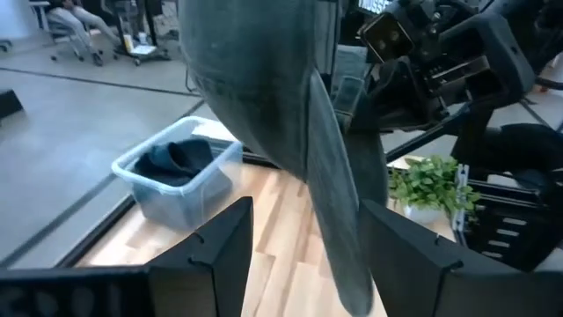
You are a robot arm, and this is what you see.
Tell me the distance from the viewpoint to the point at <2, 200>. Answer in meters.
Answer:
Roughly 1.834 m.
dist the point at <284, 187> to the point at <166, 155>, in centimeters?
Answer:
Roughly 30.7 cm.
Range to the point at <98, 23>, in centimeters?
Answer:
Roughly 360.9 cm.
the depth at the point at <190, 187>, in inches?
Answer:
Roughly 20.1 in.
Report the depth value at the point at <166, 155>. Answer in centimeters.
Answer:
Roughly 59.8 cm.
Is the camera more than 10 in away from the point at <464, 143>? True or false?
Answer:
True.
